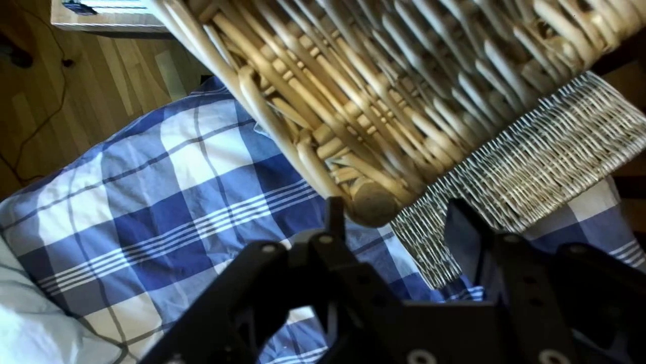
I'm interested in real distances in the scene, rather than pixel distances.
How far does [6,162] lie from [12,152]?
5.3cm

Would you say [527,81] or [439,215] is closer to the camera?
[527,81]

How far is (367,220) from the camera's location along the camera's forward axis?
168 mm

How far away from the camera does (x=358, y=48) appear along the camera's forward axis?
0.17 m

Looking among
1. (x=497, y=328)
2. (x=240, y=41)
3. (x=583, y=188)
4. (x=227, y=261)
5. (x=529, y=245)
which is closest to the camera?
(x=497, y=328)

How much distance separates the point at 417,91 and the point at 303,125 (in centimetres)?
5.4

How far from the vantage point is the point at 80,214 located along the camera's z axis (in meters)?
0.73

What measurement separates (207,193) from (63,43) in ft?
4.32

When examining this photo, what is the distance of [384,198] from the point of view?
0.17m

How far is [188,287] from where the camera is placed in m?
0.69

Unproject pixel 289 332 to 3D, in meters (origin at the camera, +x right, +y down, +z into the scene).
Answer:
(-0.065, 0.271, 0.674)

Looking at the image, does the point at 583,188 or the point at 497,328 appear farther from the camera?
the point at 583,188

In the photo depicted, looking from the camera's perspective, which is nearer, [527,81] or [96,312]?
[527,81]

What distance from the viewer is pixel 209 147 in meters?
0.69

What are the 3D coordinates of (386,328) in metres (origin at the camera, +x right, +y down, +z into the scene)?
(0.013, 0.030, 0.078)

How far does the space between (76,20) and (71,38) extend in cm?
103.2

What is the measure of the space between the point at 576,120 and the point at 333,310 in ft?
1.85

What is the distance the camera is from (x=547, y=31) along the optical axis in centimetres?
16.0

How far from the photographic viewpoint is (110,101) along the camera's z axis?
1489 mm

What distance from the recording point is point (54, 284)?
730mm

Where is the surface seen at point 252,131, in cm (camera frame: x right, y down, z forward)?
(-13.3, -9.5, 67.1)

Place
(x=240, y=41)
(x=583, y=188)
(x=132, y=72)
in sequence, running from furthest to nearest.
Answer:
(x=132, y=72) → (x=583, y=188) → (x=240, y=41)

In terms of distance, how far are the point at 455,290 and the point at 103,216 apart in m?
0.67
